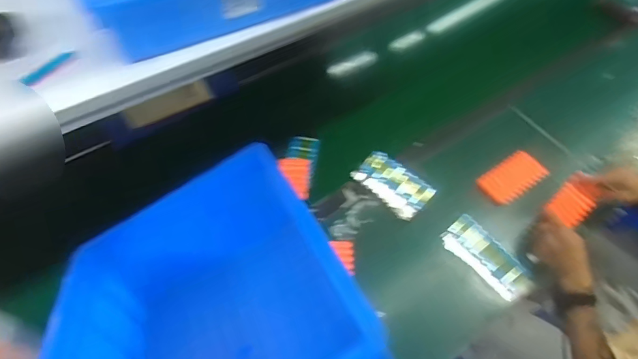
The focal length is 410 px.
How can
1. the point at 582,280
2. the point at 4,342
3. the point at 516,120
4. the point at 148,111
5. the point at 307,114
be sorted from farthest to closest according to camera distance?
the point at 307,114 > the point at 516,120 > the point at 148,111 > the point at 582,280 > the point at 4,342

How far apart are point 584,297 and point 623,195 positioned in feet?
0.978

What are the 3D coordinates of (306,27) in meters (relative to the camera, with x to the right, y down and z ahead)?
(-0.014, -0.171, 0.465)

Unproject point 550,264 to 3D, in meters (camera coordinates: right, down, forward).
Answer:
(0.454, 0.167, 0.808)

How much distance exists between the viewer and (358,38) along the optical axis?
156.2 centimetres

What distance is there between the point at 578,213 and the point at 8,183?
1084 millimetres

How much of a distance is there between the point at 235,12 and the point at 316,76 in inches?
41.69

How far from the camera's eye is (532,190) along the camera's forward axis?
2.877ft

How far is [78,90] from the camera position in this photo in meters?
0.412

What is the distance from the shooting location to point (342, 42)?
1.596 meters

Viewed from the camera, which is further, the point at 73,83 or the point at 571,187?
the point at 571,187

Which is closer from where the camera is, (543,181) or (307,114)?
(543,181)

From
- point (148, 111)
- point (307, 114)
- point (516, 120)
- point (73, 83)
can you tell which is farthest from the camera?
point (307, 114)

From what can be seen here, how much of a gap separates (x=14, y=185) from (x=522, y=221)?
961mm

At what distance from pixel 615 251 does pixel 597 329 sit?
3.928 ft

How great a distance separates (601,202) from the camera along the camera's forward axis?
100.7cm

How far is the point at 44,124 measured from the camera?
64.7 cm

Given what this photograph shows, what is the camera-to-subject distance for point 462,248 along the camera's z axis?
82.8 cm

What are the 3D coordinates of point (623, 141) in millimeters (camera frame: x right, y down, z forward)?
(822, -103, 1108)

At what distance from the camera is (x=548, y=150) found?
109.6cm

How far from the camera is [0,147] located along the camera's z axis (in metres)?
0.623

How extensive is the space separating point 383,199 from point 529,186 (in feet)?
1.038

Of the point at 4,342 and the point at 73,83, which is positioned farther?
the point at 4,342
